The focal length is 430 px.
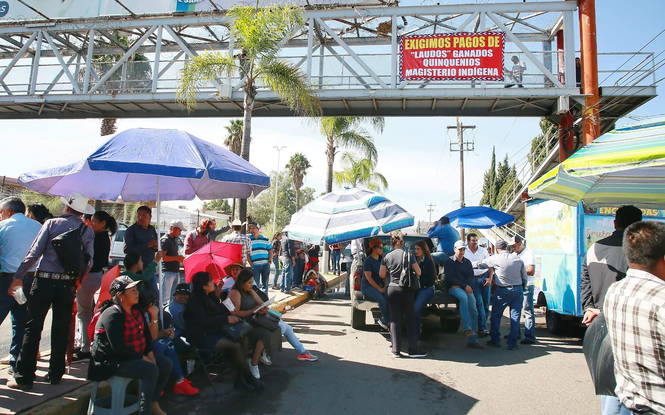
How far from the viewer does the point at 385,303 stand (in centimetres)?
770

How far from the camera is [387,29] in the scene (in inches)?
649

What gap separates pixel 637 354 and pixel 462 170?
2817cm

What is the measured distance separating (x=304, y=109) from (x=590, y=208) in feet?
23.7

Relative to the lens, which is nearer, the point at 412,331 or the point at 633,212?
the point at 633,212

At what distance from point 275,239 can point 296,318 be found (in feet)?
25.5

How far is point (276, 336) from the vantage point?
596 cm

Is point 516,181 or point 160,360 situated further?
point 516,181

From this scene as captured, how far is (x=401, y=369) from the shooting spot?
20.4ft

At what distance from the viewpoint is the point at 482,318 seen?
28.1 feet

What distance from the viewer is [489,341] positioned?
7965 mm

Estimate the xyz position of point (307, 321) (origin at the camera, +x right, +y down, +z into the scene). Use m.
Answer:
(-0.54, 2.52, 9.41)

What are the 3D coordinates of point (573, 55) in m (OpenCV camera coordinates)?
(7.78, -4.91, 13.78)

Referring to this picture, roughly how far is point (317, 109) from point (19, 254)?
8.69m

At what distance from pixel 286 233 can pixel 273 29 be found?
210 inches

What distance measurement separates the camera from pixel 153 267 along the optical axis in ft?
20.2

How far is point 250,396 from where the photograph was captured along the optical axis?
16.5 feet

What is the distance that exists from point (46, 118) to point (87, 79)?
10.6 feet

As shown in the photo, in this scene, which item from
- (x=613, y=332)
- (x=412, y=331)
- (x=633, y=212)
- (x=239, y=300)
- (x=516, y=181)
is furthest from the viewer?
(x=516, y=181)

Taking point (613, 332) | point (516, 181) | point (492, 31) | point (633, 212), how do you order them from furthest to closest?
point (516, 181) > point (492, 31) > point (633, 212) > point (613, 332)

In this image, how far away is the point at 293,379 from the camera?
5.63 metres

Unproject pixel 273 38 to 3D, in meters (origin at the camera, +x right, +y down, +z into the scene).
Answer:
(-1.47, -4.17, 10.56)

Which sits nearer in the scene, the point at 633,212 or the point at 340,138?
the point at 633,212
